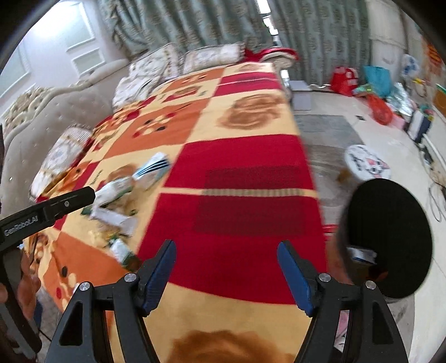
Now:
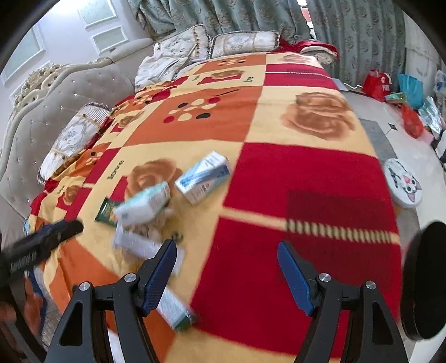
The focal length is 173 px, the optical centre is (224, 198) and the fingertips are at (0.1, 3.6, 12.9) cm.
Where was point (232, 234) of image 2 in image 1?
[168, 203]
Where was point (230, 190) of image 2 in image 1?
[169, 176]
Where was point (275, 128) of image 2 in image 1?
[210, 129]
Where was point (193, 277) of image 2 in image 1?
[141, 234]
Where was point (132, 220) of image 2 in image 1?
[103, 199]
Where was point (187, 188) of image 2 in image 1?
[139, 177]
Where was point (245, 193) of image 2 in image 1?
[179, 176]
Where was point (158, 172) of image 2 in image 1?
[125, 173]
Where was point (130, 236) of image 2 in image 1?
[101, 209]
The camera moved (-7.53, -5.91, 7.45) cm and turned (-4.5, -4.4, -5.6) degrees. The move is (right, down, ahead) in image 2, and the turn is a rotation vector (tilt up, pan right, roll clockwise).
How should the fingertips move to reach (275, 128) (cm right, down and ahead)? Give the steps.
Match in image 1: (210, 129)
Lens distortion: too large to triangulate
Estimated depth ≈ 26.7 cm
Right of the camera ≈ 8.8 cm
Down from the camera ≈ -12.0 cm
Offset = (right, down, depth) − fingertips = (8.8, -12.0, 26.7) − (0.1, 3.6, 12.9) = (8.7, -15.6, 13.8) cm
Between the fingers? no
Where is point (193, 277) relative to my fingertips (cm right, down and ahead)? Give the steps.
Match in image 1: (141, 234)
Lens distortion: large, but it has little effect on this depth
Without the rotation = (141, 234) rotated by (4.5, 4.4, 5.6) degrees = (155, 212)
Shift in y = 212 − 277 = -65 px
Pixels from centre = 212 − 198 = 14 px
Depth = (focal length × move down − pixels from centre × move ahead) / shift = (173 × (-5.91) − 14 × 7.45) / (-65) = (-1022.43 − 104.3) / (-65) = -1126.73 / (-65) = 17.3 cm
Right of the camera ≈ -3.4 cm
Down from the camera ≈ 8.5 cm
Offset = (right, down, depth) − fingertips = (-3.4, 8.5, 17.3) − (0.1, 3.6, 12.9) = (-3.5, 4.9, 4.4) cm
Between the fingers? no
